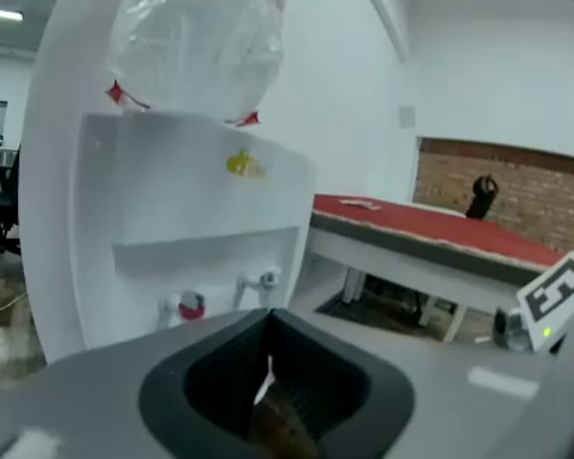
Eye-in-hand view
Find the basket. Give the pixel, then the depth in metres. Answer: not in the image
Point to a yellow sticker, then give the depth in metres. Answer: (x=245, y=164), 0.21 metres
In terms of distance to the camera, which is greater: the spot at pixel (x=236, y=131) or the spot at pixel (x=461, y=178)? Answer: the spot at pixel (x=461, y=178)
